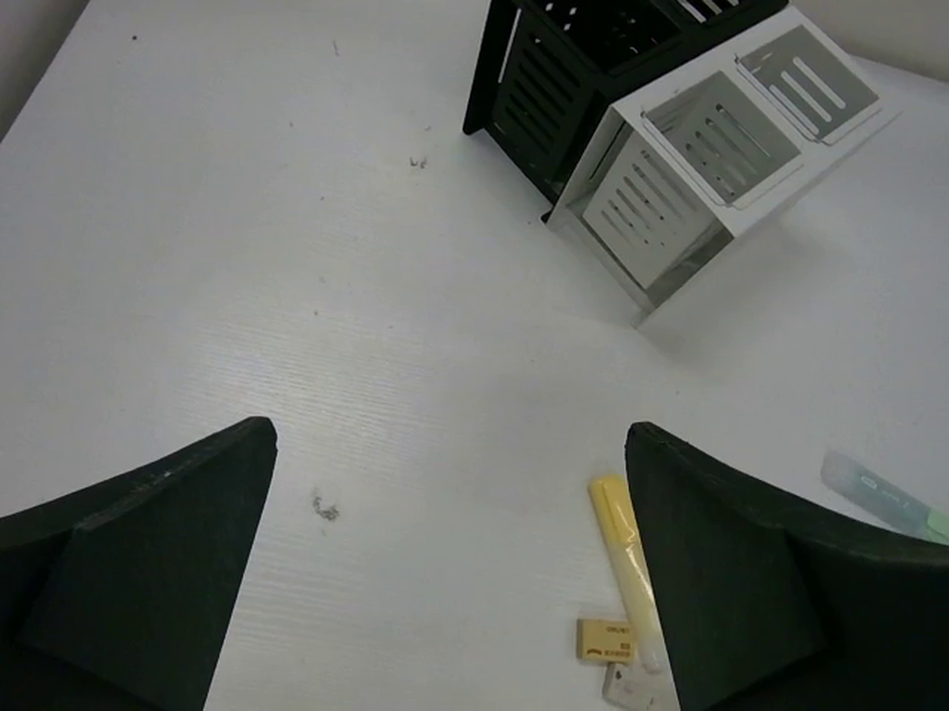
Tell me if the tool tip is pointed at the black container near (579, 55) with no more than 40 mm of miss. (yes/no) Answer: no
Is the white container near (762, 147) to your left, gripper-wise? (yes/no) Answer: no
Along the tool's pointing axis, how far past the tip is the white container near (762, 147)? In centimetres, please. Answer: 25.6 cm
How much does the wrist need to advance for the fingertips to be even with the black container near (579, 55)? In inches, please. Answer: 10.9 in
